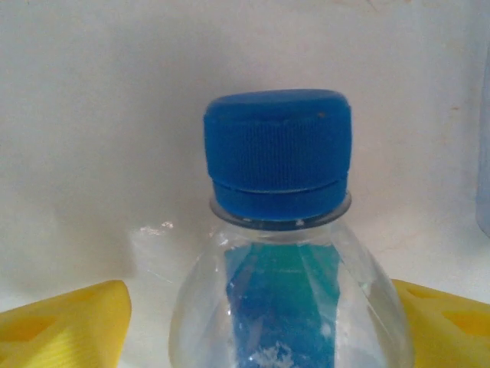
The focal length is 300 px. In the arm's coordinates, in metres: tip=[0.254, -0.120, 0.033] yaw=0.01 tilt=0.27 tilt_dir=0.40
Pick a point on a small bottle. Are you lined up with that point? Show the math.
Small bottle: pixel (283, 291)
Going straight down, the gripper lands at: (250, 295)
Gap right in the picture ≈ 0.004 m
Gap up in the picture ≈ 0.015 m
Picture right, in the arm's axes = (cos(yaw), sin(yaw)) = (cos(0.01), sin(0.01)) = (1.000, 0.010)
Picture up, in the arm's axes = (-sin(yaw), cos(yaw)) = (-0.010, 1.000)
Move = gap right * picture right + gap up * picture up = 0.004 * (1.000, 0.010) + 0.015 * (-0.010, 1.000) = (0.004, 0.015) m
New position = tip + move = (0.254, -0.120) + (0.004, 0.015) = (0.258, -0.105) m
Length of the move = sqrt(0.004^2 + 0.015^2) = 0.016 m
Lined up (within 0.02 m)? 0.016 < 0.02, so yes
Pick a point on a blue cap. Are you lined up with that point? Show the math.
Blue cap: pixel (278, 145)
Going straight down, the gripper lands at: (250, 295)
Gap right in the picture ≈ 0.004 m
Gap up in the picture ≈ 0.050 m
Picture right, in the arm's axes = (cos(yaw), sin(yaw)) = (cos(0.01), sin(0.01)) = (1.000, 0.010)
Picture up, in the arm's axes = (-sin(yaw), cos(yaw)) = (-0.010, 1.000)
Move = gap right * picture right + gap up * picture up = 0.004 * (1.000, 0.010) + 0.050 * (-0.010, 1.000) = (0.004, 0.050) m
New position = tip + move = (0.254, -0.120) + (0.004, 0.050) = (0.258, -0.070) m
Length of the move = sqrt(0.004^2 + 0.050^2) = 0.050 m
Lined up (within 0.02 m)? 0.050 >= 0.02, so no
